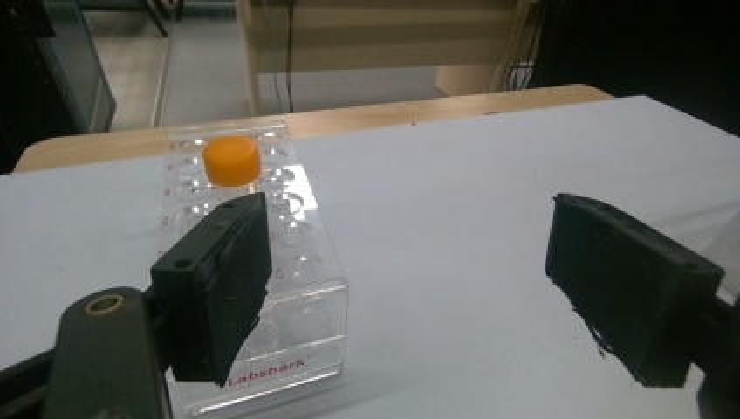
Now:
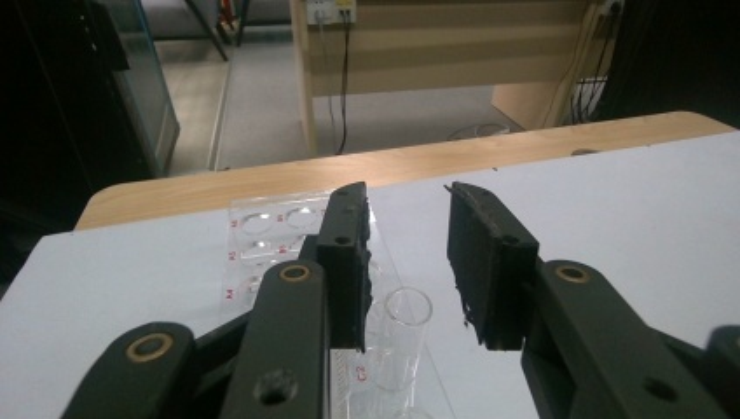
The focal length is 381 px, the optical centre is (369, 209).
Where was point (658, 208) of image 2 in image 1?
[542, 154]
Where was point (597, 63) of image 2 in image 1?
[529, 48]
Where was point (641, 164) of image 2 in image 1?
[535, 122]
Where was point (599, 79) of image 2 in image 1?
[530, 64]
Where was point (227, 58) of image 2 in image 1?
[167, 33]
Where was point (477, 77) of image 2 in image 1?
[419, 58]
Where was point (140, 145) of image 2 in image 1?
[72, 119]
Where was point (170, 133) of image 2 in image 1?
[105, 110]
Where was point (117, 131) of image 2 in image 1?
[44, 103]
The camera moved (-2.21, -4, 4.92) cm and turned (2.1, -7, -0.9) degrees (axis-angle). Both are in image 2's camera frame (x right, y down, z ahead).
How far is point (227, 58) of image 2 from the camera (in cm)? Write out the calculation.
In image 1: (167, 33)
Lens distortion: small
With the camera's turn undone = (167, 33) rotated by (-2.1, 7, 0.9) degrees = (228, 56)
Disparity in y = 56 - 58 = -2 px, too small to triangulate
Depth by eye ~ 307.7 cm
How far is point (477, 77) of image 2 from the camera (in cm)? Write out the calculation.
In image 1: (419, 58)
Lens distortion: small
With the camera's turn undone = (419, 58) rotated by (-2.1, 7, 0.9) degrees = (469, 72)
Disparity in x = 469 - 477 = -8 px, too small to triangulate
Depth by eye ~ 155.4 cm
